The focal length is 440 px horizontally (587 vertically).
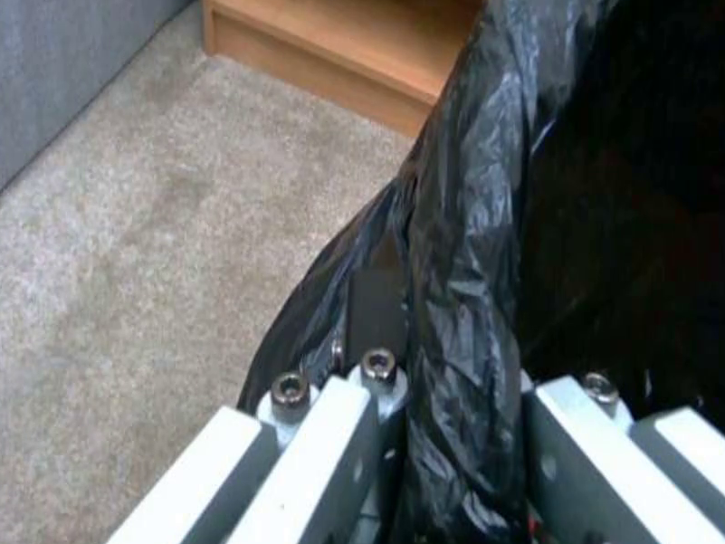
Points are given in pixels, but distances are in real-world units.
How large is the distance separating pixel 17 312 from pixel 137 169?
6.79 inches

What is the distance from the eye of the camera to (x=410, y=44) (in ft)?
2.150

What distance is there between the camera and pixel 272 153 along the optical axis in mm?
577

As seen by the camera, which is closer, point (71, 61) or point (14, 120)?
point (14, 120)

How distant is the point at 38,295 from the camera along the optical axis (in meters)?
0.413

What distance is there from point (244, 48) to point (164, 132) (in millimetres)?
171

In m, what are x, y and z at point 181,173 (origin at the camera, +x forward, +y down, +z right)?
(0.529, -0.089, -0.217)

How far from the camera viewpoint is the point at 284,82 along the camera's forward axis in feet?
2.171

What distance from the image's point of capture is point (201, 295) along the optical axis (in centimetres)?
44.7

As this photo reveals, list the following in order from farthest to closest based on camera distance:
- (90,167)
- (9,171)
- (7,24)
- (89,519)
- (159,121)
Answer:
(159,121) → (90,167) → (9,171) → (7,24) → (89,519)

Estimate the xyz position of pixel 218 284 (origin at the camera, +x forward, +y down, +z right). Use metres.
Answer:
(0.459, 0.009, -0.149)

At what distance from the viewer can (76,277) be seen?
1.415ft

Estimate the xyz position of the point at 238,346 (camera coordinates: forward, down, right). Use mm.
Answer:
(427, 53, -119)

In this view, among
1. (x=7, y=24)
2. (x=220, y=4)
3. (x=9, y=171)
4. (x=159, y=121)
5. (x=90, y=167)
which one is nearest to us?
(x=7, y=24)

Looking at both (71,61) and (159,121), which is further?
(159,121)

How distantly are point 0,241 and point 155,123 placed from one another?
7.81 inches

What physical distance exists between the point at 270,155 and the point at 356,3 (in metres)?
0.259

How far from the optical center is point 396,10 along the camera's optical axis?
701 mm

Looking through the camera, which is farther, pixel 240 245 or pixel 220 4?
pixel 220 4

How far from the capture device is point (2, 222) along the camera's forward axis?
17.55 inches

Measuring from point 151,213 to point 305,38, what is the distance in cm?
27.9

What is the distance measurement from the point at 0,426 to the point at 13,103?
24.3 cm

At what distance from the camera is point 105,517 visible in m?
0.334
